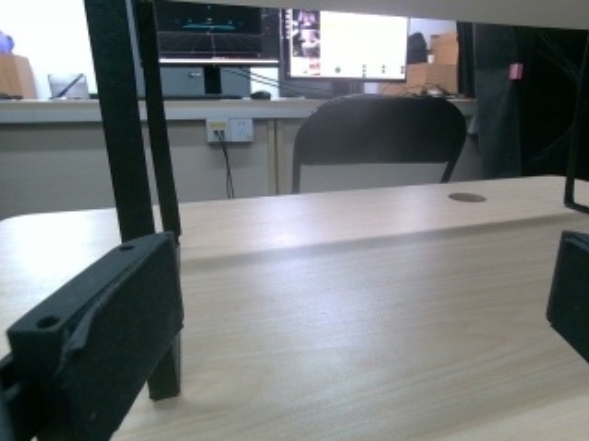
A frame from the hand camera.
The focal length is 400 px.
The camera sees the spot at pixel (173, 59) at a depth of 1.712 meters.
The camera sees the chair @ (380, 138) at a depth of 0.963 meters.
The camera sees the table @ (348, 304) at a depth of 0.267 meters.
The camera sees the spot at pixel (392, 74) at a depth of 1.858 meters.
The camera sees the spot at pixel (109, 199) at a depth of 1.451 meters.
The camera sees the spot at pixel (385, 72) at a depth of 1.847 meters.
